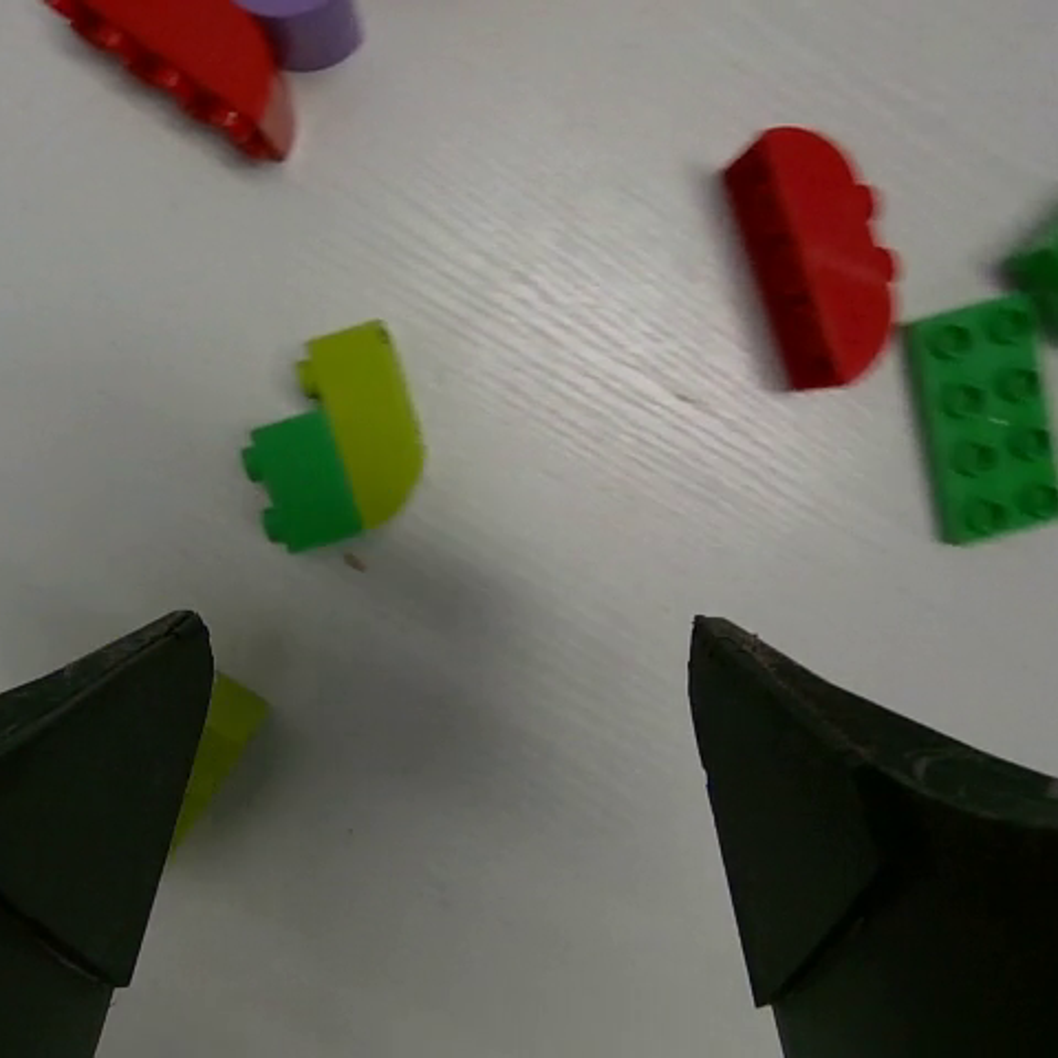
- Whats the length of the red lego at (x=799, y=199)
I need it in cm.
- approximately 6.1 centimetres
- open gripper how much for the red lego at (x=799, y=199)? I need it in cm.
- approximately 3.1 centimetres
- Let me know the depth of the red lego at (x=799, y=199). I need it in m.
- approximately 0.203 metres
